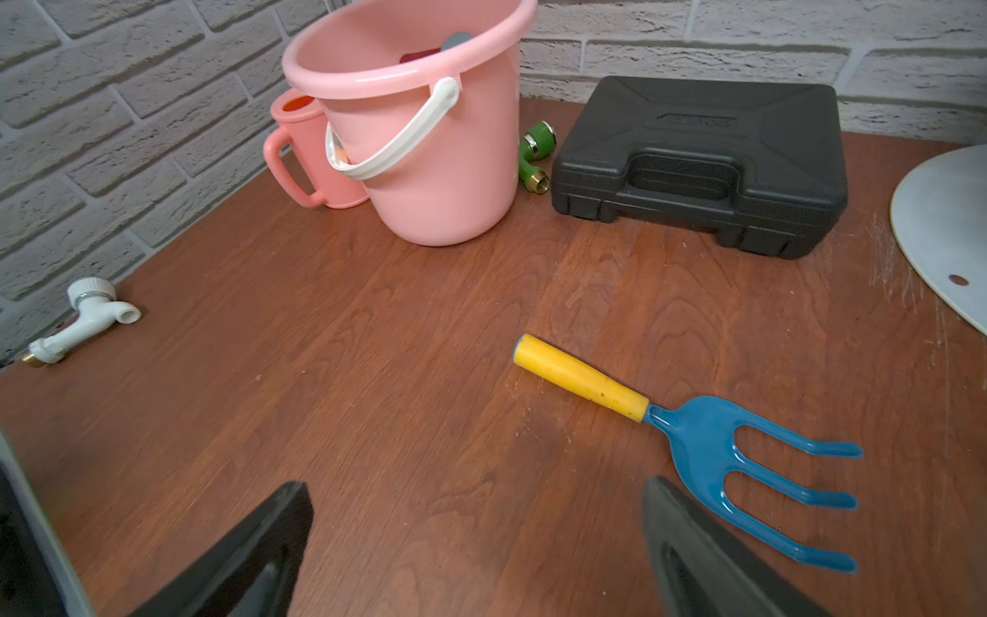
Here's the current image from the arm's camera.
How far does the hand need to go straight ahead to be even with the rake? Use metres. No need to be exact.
~0.11 metres.
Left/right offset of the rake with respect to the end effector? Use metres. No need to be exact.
0.14 metres to the right.
